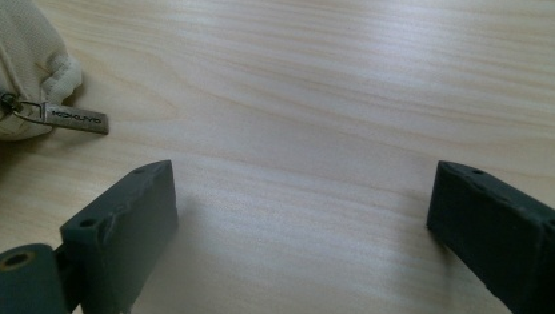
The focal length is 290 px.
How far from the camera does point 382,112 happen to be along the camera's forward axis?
4.91 inches

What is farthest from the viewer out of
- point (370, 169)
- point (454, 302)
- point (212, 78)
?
point (212, 78)

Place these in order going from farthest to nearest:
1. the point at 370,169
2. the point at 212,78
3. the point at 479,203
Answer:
1. the point at 212,78
2. the point at 370,169
3. the point at 479,203

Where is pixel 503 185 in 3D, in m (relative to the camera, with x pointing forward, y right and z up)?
(0.072, 0.057, -0.007)

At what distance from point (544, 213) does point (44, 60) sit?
0.503 ft

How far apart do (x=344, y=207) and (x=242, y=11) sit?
4.59 inches

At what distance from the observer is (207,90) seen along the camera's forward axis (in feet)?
0.428

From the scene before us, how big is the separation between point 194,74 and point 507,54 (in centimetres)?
15.3

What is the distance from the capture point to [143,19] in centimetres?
15.2

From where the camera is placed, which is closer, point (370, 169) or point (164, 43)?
point (370, 169)

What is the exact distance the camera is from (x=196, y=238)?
0.333ft

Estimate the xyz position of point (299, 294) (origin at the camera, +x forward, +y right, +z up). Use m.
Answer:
(0.094, 0.007, -0.045)

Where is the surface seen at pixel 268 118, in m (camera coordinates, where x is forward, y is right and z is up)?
(0.124, -0.004, 0.016)

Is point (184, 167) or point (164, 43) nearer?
point (184, 167)

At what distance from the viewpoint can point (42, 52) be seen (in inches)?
4.01

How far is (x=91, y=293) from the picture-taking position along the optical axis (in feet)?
0.178

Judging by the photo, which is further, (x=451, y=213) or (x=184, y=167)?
(x=184, y=167)

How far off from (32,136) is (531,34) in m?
0.241

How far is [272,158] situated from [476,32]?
5.01 inches

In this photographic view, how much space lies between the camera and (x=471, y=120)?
0.405 ft

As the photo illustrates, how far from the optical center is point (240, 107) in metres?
0.126

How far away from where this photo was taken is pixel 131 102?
12.8 cm

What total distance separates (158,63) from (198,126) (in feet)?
0.140
